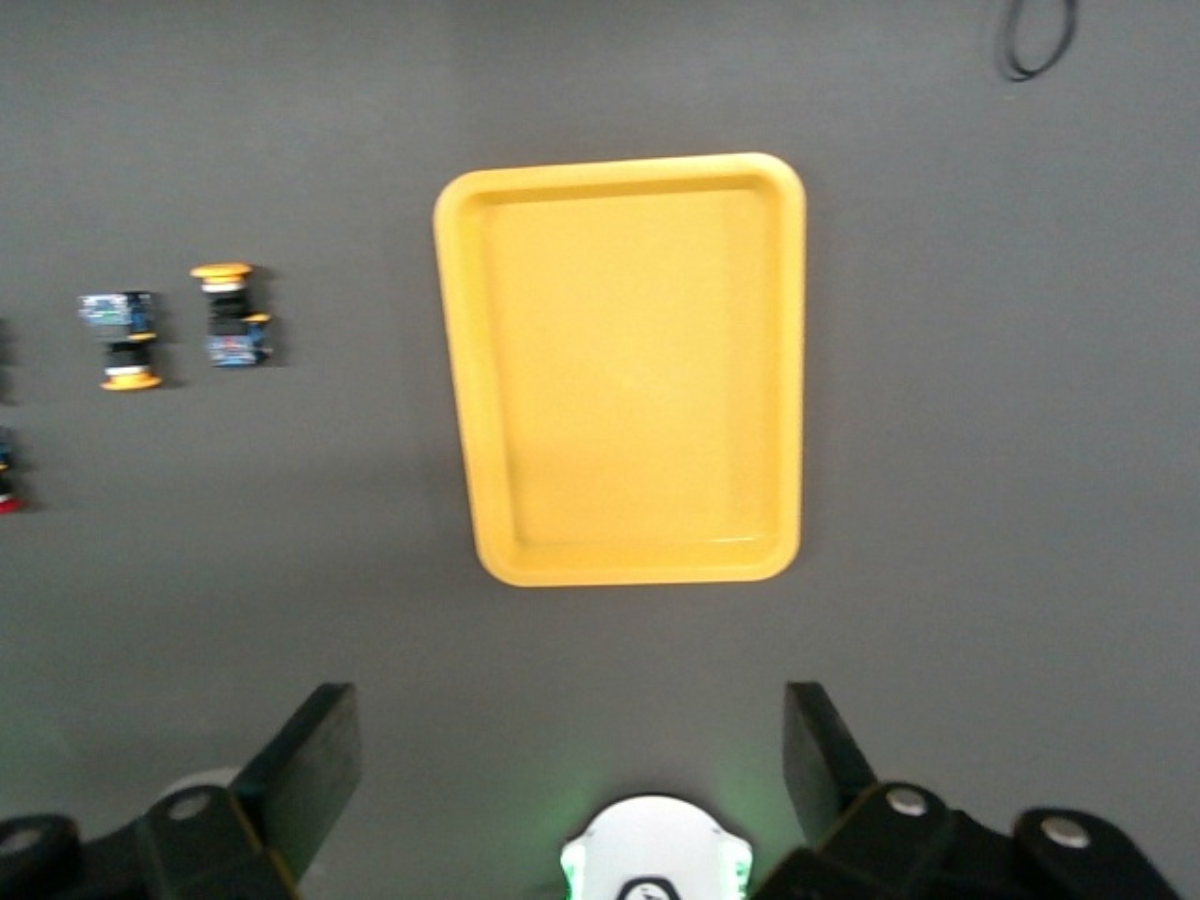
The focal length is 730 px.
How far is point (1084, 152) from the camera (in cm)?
51.4
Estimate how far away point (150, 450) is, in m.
0.642
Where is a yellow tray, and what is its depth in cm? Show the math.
Location: (623, 299)
Edges: (618, 161), (629, 581)
Size in pixels = sqrt((629 - 618)^2 + (581 - 161)^2) = 420 px
Real size: about 33.4 cm
Distance = focal length * real size / size in pixels = 730 * 33.4 / 420 = 58.1 cm
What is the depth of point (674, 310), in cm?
56.8
